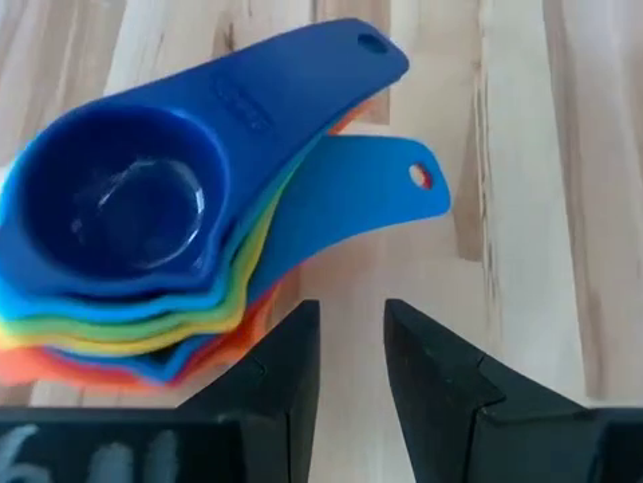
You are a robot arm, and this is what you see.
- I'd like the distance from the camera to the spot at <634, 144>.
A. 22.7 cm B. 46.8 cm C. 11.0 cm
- A.
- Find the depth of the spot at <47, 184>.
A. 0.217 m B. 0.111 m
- B.
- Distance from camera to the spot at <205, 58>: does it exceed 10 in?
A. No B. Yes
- A.
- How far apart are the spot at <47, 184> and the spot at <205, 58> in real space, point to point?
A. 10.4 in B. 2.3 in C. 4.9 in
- C.
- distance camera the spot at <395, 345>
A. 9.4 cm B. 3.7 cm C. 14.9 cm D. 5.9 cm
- A.
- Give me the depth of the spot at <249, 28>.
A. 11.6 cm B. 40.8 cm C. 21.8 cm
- C.
